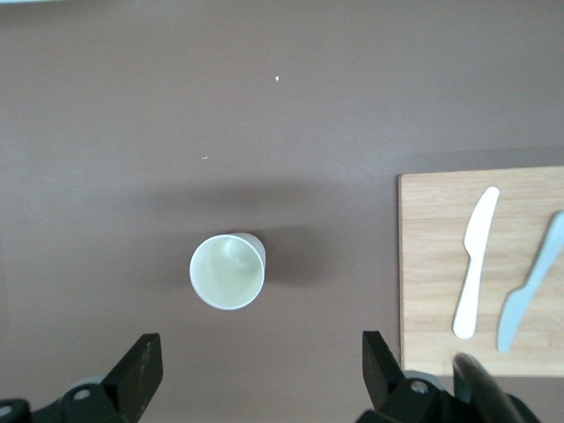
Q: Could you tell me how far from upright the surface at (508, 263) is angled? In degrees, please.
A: 89
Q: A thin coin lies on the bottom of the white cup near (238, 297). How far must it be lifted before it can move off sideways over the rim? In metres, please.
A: 0.08
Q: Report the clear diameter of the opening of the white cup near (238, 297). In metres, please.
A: 0.07
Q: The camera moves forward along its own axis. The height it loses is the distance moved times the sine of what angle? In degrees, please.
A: 82
